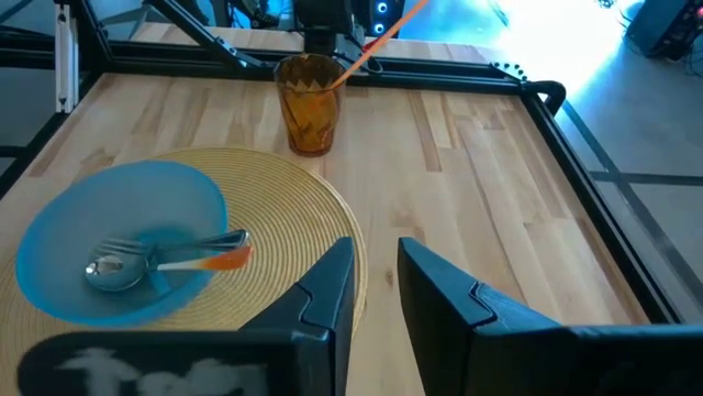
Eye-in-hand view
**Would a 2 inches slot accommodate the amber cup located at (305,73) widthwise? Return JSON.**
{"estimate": false}

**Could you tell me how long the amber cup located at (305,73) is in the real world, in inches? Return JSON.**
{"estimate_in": 5.1}

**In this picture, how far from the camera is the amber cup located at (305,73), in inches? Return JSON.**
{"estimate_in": 18.0}

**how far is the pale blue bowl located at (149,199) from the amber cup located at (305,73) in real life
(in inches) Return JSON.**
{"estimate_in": 9.3}

